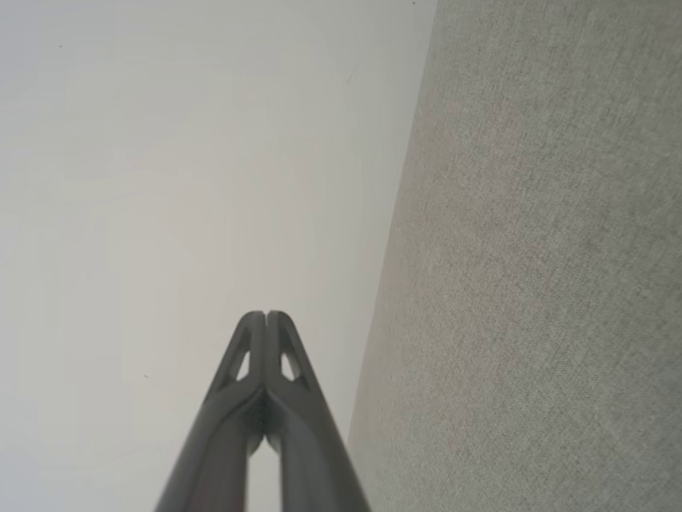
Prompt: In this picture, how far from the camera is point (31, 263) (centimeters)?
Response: 58.2

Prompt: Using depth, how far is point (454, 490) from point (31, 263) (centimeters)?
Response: 62.7

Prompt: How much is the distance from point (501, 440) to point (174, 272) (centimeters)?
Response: 53.3

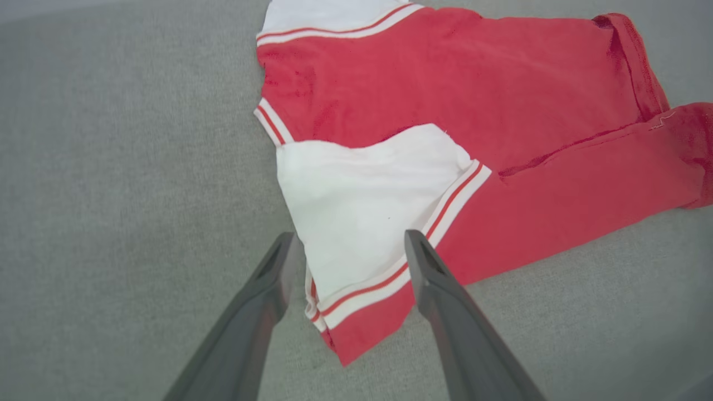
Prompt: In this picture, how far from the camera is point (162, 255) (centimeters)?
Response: 18.1

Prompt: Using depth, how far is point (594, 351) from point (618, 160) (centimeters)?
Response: 18.2

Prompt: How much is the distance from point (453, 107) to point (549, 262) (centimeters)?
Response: 15.3

